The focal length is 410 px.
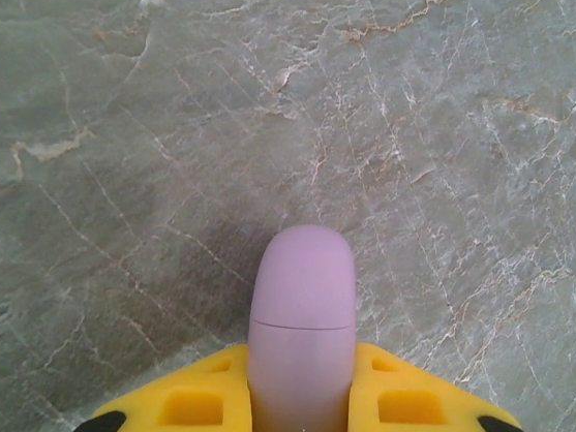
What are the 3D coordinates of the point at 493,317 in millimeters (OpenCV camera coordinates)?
(79, 39, 154)

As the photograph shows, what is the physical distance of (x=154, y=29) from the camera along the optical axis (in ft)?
0.324

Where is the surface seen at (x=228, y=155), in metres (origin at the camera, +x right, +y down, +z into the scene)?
(-0.016, -0.016, 0.107)

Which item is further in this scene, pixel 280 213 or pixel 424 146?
pixel 424 146

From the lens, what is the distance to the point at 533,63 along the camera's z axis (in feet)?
0.529

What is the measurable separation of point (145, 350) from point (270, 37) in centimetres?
8.8

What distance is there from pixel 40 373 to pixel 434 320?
11.7 cm

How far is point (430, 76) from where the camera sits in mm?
137

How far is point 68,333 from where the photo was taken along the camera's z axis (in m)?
0.092

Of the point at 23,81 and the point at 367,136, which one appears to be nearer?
the point at 23,81

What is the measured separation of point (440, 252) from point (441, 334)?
0.029 meters

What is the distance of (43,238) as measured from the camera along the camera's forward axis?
0.294 ft

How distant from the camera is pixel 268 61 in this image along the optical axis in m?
0.112

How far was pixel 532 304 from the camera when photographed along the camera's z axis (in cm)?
16.4

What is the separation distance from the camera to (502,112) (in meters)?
0.154

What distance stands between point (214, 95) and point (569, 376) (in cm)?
19.0

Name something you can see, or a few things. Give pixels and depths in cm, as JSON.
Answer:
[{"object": "lilac case", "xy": [301, 330], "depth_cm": 6.7}]

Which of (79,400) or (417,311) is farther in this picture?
(417,311)
